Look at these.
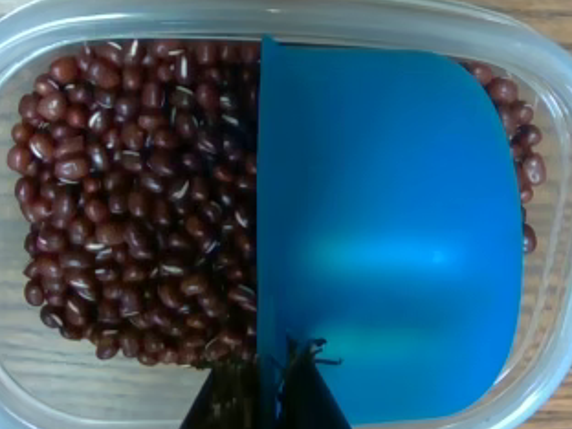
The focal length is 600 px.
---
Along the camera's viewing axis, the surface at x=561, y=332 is 15.4 cm out.
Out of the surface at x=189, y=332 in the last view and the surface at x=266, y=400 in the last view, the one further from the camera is the surface at x=189, y=332 in the last view.
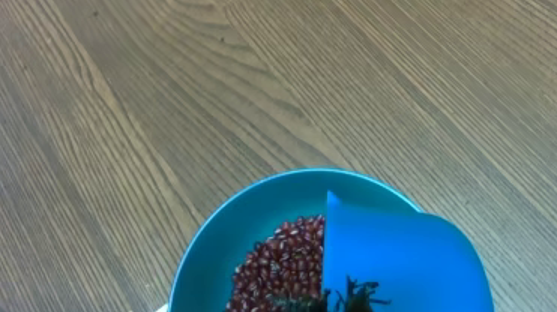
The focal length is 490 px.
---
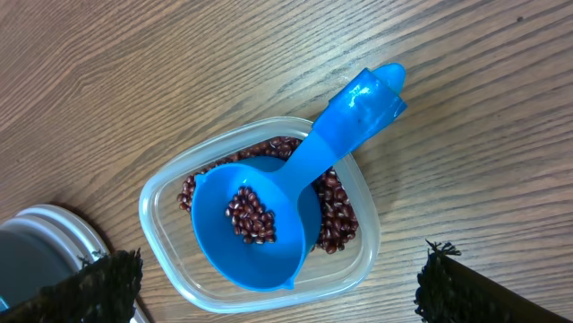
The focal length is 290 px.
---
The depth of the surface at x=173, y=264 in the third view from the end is 15.3 cm.
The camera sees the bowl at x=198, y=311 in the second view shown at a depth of 31.1 cm.
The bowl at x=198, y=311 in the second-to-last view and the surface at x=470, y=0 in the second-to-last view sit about 35.3 cm from each other.
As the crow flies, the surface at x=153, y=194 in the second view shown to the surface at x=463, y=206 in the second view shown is 25.4 cm.
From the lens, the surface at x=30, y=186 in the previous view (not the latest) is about 44.7 cm away.
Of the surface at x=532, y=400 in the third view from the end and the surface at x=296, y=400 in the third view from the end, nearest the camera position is the surface at x=296, y=400 in the third view from the end.
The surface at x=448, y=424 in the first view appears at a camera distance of 16.6 cm.
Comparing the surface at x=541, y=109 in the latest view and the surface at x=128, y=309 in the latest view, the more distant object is the surface at x=541, y=109 in the latest view.
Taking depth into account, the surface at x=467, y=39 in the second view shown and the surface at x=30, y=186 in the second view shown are 40.4 cm apart.
